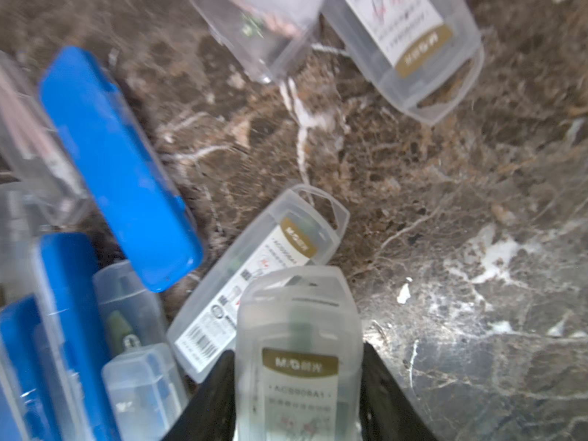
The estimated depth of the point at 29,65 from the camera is 7.6 in.
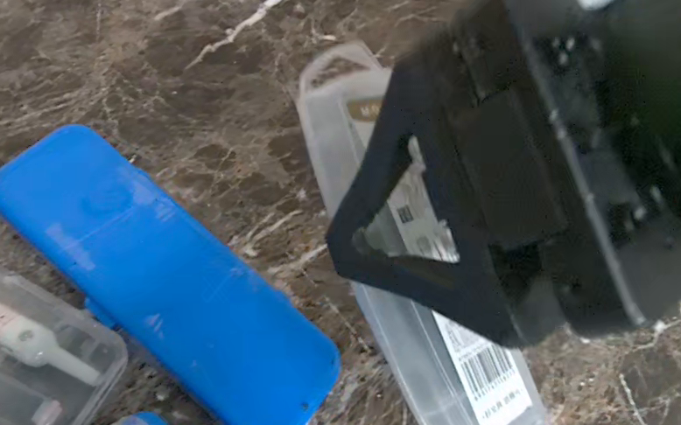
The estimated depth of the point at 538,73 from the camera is 4.0 in.
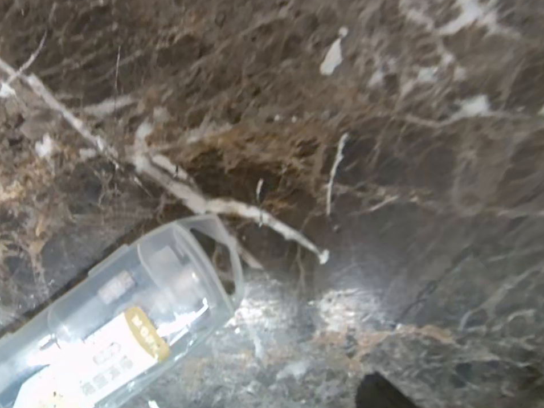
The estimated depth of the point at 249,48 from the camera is 5.4 in.
